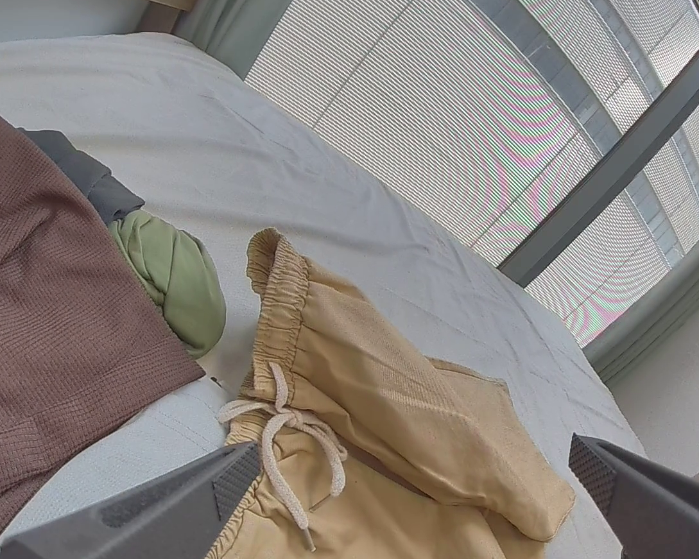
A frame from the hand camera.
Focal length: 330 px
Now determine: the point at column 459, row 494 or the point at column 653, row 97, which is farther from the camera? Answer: the point at column 653, row 97
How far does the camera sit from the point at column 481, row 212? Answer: 1305mm
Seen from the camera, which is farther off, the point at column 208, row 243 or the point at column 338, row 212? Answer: the point at column 338, row 212
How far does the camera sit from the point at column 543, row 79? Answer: 1000mm
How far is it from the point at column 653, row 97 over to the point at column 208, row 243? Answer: 1785mm
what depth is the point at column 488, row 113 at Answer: 1082mm
